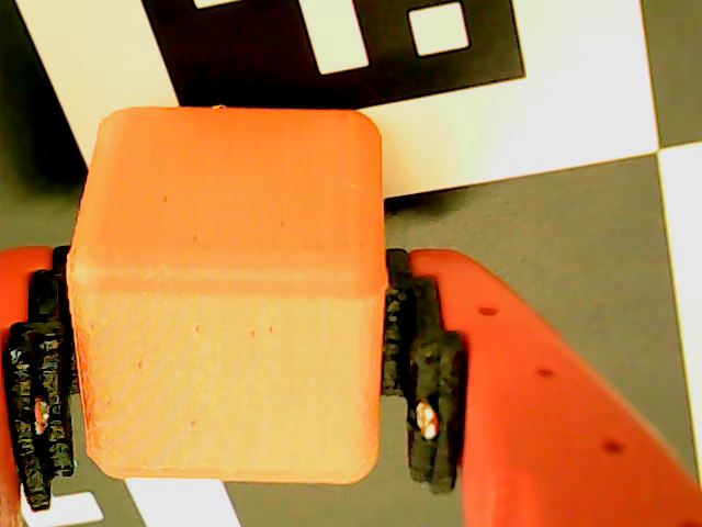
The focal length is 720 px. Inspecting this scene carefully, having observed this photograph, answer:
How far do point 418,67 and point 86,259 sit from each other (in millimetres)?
77

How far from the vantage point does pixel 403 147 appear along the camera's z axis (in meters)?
0.155

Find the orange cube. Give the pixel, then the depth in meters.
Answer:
[226, 291], 0.107 meters

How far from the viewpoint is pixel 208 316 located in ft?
0.355

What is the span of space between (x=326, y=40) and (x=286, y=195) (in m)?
0.045

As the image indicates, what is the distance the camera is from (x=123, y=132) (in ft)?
0.400

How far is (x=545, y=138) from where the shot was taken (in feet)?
0.508

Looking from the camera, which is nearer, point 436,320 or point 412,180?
point 436,320

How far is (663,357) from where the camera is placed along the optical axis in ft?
0.600

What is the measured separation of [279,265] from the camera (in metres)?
0.108

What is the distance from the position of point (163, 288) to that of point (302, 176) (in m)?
0.029

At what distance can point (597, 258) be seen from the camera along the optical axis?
170mm

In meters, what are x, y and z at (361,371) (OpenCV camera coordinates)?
(-0.002, 0.018, 0.113)

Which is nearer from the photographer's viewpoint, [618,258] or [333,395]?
[333,395]

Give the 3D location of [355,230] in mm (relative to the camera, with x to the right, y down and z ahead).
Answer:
(-3, -4, 113)

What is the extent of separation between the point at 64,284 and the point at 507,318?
7.3cm

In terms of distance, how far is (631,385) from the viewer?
0.613ft

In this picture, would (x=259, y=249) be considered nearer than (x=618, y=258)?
Yes
